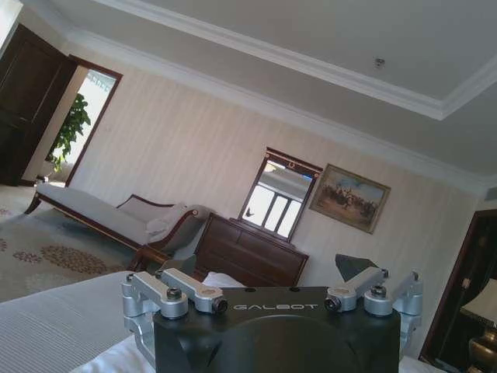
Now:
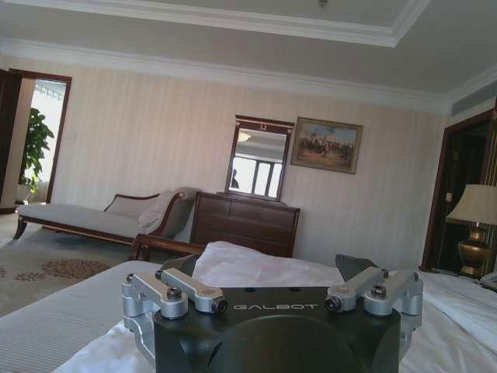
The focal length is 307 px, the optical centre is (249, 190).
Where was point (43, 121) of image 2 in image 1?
[84, 107]
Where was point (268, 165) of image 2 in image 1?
[285, 201]
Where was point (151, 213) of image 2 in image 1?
[161, 222]
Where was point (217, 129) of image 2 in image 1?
[245, 156]
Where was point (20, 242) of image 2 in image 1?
[29, 218]
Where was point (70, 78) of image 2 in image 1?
[121, 75]
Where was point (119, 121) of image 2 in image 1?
[155, 126]
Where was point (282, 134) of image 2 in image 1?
[308, 176]
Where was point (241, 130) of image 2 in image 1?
[268, 162]
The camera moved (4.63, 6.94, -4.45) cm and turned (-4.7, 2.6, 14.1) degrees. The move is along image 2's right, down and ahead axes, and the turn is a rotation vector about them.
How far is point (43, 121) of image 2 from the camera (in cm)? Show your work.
Same point in image 1: (84, 107)
Lens distortion: small
Without the rotation = (84, 107) rotated by (4.7, -2.6, -14.1) degrees = (43, 124)
Disparity in y = 124 - 121 = 3 px, too small to triangulate
Estimated depth ≈ 472.0 cm
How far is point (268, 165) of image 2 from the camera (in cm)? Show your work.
Same point in image 1: (285, 201)
Lens distortion: small
Without the rotation = (285, 201) rotated by (4.7, -2.6, -14.1) degrees = (270, 169)
Disparity in y = 169 - 165 = 4 px, too small to triangulate
Estimated depth ≈ 381.1 cm
